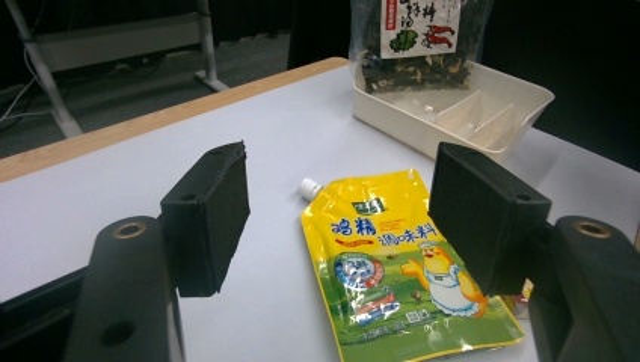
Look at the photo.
viewer distance to the point at (195, 73) (cm):
195.8
camera-to-yellow spouted pouch near (393, 264) distance (cm):
28.1
deeper object, the point at (231, 26) vs the point at (418, 79):
point at (231, 26)
